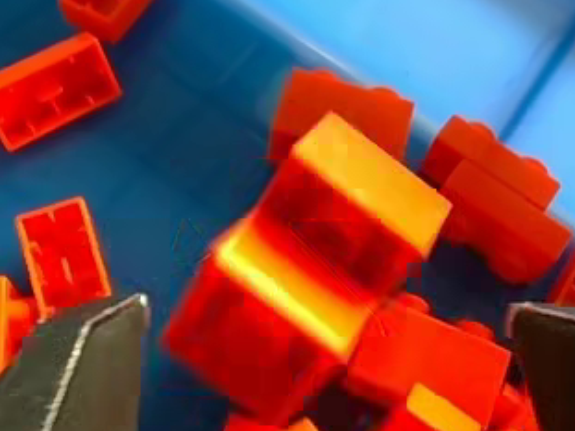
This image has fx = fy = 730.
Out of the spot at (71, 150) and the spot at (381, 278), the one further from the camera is the spot at (71, 150).
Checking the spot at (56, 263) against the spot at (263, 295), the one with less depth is the spot at (263, 295).
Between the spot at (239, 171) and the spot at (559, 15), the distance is 8.0 centimetres.
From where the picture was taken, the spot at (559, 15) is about 15.8 centimetres away.
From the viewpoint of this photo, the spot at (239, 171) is 18.6 centimetres away.
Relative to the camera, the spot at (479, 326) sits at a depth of 16.3 centimetres.
